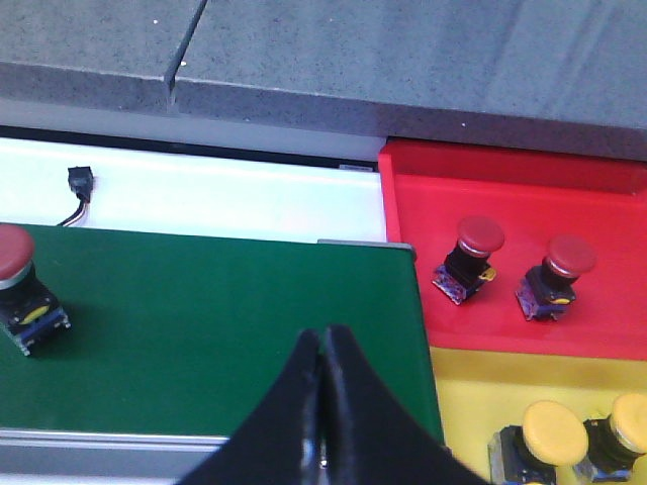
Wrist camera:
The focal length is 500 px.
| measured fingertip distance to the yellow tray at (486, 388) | 31 cm |
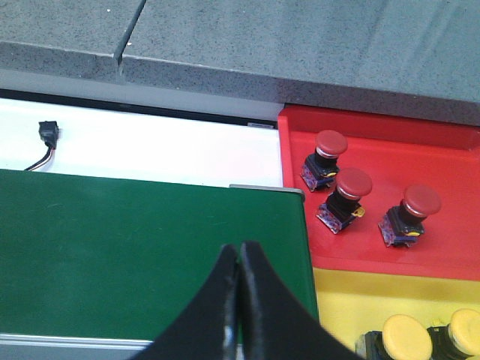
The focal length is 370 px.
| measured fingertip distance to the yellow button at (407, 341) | 23 cm |
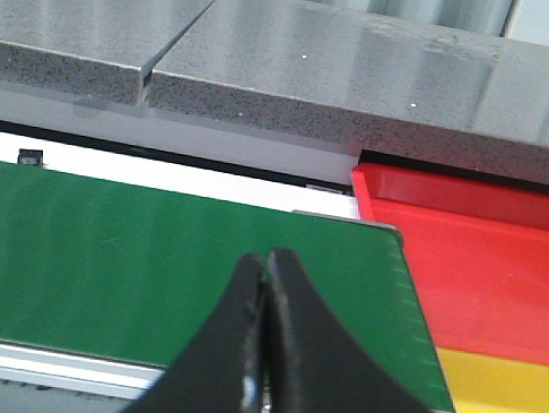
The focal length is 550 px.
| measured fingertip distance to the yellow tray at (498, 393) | 29 cm |
